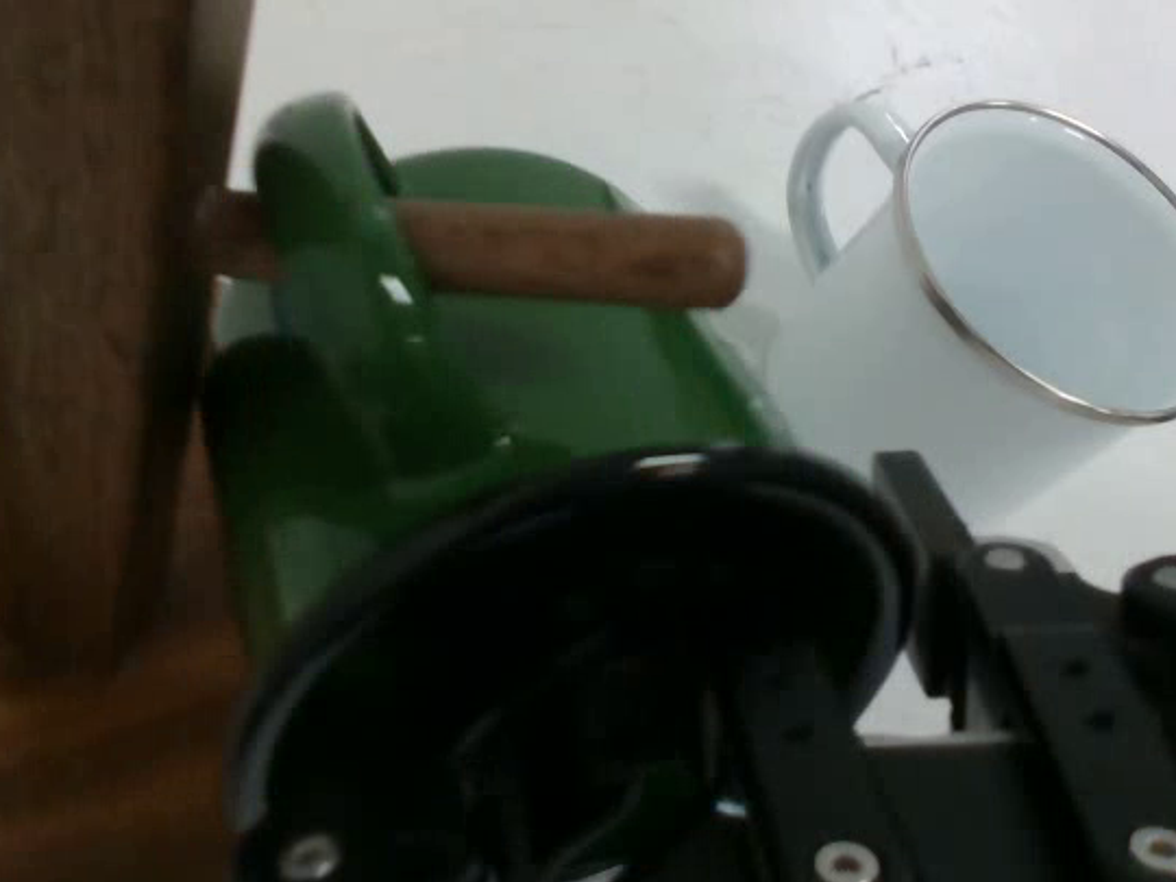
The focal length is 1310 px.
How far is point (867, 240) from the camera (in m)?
0.296
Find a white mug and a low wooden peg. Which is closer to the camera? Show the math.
White mug: at (1039, 292), depth: about 32.8 cm
Low wooden peg: at (562, 258), depth: about 12.3 cm
Comparison: 12.3 < 32.8
Answer: low wooden peg
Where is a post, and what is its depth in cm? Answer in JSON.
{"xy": [72, 225], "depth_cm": 12.4}
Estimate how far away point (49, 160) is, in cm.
11.7
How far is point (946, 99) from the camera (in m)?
0.435
